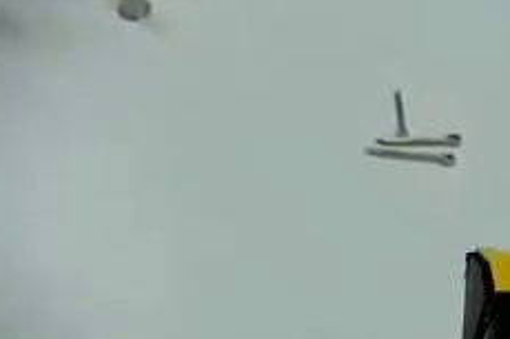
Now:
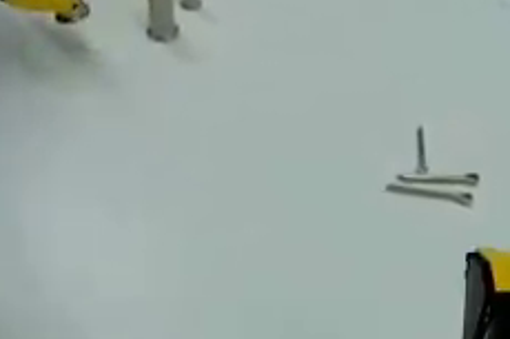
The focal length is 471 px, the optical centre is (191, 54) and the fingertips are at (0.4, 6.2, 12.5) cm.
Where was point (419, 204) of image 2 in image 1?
[400, 167]
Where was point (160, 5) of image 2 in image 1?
out of view
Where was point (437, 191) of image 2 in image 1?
[419, 153]
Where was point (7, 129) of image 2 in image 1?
out of view
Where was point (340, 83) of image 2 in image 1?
[315, 51]
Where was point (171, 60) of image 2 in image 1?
[148, 37]
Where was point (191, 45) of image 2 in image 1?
[166, 22]
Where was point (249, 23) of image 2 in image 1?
out of view
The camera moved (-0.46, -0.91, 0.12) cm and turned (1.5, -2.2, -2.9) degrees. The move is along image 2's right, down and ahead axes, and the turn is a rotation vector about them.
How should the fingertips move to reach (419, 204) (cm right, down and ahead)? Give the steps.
In image 1: (400, 167)
Lens distortion: too large to triangulate
Depth ≈ 22.5 cm
Right of the camera ≈ 12.3 cm
Down from the camera ≈ 8.2 cm
Offset = (right, down, depth) - fingertips = (12.3, 8.2, 22.5) - (0.4, 6.2, 12.5) = (11.9, 2.0, 10.0) cm
Is that point where the fingertips would close? no
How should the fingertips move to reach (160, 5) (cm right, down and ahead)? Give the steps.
In image 1: out of view, so can't triangulate
Depth ≈ 34.9 cm
Right of the camera = (x - centre x) · depth / focal length = (160 - 191) · 34.9 / 471 = -2.3 cm
Down from the camera = (y - centre y) · depth / focal length = (5 - 54) · 34.9 / 471 = -3.6 cm
Offset = (right, down, depth) - fingertips = (-2.3, -3.6, 34.9) - (0.4, 6.2, 12.5) = (-2.7, -9.8, 22.4) cm
Is that point where the fingertips would close? no
